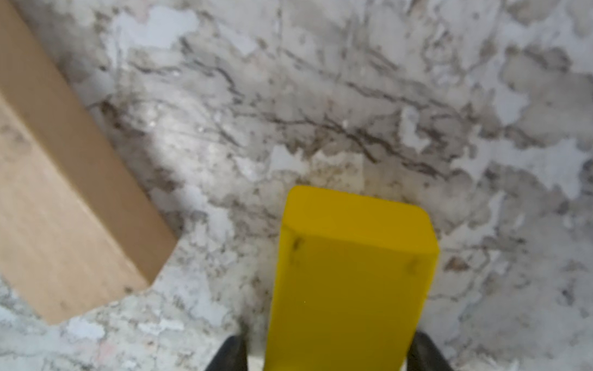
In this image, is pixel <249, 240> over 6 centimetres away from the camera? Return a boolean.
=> True
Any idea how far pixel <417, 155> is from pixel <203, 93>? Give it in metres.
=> 0.045
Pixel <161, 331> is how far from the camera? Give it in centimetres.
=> 10.6
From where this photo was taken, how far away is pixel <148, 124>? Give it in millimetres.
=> 77
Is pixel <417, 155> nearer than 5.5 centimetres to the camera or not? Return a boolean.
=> False
